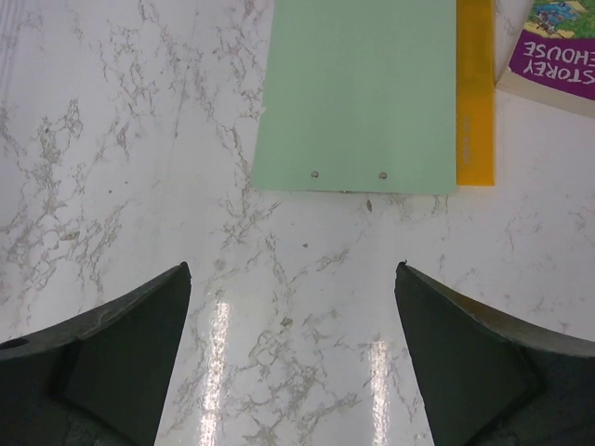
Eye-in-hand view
Q: Camera distance of the point at (271, 165) (millimetres)? Number only.
A: 413
Q: Camera distance of the point at (409, 137) (millimetres)? Number only.
A: 384
Q: Camera distance of the point at (74, 197) (millimetres)? Number only.
A: 446
Q: Camera distance of the point at (33, 384) (millimetres)? Number only.
A: 61
